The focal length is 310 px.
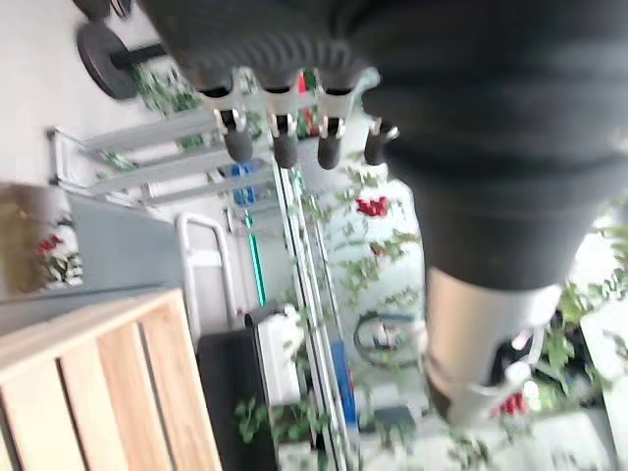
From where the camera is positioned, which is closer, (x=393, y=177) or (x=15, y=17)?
(x=393, y=177)

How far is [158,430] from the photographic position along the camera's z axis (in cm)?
39.4

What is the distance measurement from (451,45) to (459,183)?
0.03 metres

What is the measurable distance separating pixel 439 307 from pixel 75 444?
435 mm

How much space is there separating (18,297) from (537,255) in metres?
0.45

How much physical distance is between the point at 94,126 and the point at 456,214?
54.93 inches

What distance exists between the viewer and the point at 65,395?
1.101ft

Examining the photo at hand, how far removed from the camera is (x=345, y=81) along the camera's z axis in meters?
0.11

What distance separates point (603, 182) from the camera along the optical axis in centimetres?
5.9

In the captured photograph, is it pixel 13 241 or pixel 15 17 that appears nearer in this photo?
pixel 13 241

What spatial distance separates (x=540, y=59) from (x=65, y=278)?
1.580ft

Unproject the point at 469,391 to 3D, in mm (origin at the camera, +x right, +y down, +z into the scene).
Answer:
(55, 51, 114)

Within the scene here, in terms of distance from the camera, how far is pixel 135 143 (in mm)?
997

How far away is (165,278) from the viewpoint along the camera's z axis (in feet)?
1.96

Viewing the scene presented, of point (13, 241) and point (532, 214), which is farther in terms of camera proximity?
point (13, 241)

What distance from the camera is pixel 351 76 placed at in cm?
9.9

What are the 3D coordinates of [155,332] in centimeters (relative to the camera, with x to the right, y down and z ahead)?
(-20.6, 9.8, 38.3)

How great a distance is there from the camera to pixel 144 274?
53.1cm

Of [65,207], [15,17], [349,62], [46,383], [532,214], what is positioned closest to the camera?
[532,214]

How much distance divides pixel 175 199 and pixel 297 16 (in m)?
1.28

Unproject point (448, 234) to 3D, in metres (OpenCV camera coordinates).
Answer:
(0.031, -0.005, 0.074)

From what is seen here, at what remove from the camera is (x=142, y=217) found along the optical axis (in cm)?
55.9

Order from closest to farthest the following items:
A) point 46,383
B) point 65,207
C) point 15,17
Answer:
point 46,383
point 65,207
point 15,17
